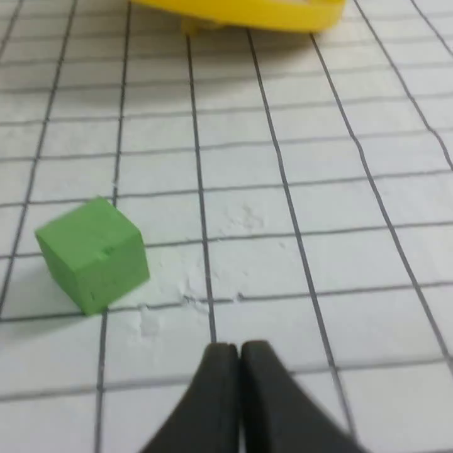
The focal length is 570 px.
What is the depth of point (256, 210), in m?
0.286
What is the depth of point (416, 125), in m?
0.332
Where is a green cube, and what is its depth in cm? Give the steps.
Pixel: (93, 255)
Edge pixels: (66, 213), (125, 294)
Apparent size = √((125 - 66)² + (294 - 213)²) = 100 px
Real size ≈ 4.3 cm
Distance from the camera = focal length × real size / apparent size = 570 × 4.3 / 100 = 24.5 cm
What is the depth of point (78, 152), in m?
0.327
